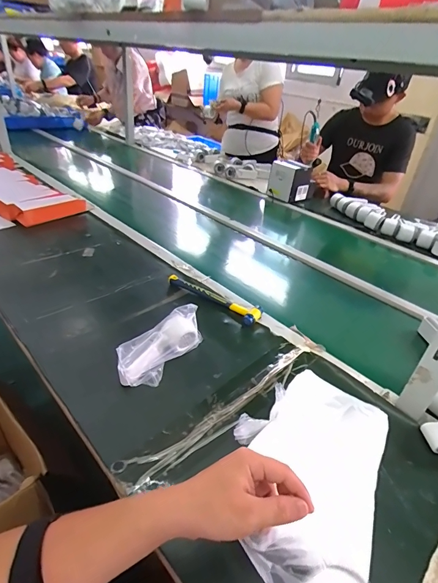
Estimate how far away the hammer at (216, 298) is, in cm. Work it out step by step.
Opposite edges: (168, 282), (260, 318)
Real size parallel to the image plane ≈ 23.1 cm
Size in the image = √((260 - 168)² + (318 - 282)²) = 99 px
Focal length ≈ 340 px
Depth = focal length × real size / size in the image = 340 × 23.1 / 99 = 79.3 cm
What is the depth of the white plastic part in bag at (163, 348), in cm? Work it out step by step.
Opposite edges: (119, 378), (197, 326)
Real size parallel to the image plane ≈ 16.8 cm
Size in the image = √((197 - 119)² + (378 - 326)²) = 94 px
Depth = focal length × real size / size in the image = 340 × 16.8 / 94 = 60.8 cm
